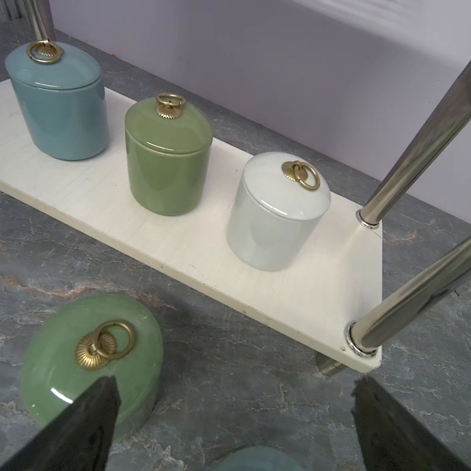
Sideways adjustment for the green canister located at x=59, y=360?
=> 10.1 cm to the left, approximately.
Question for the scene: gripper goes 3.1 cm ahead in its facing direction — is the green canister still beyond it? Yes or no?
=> Yes.
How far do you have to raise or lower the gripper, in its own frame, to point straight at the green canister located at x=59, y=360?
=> The gripper should go 4.2 cm down.
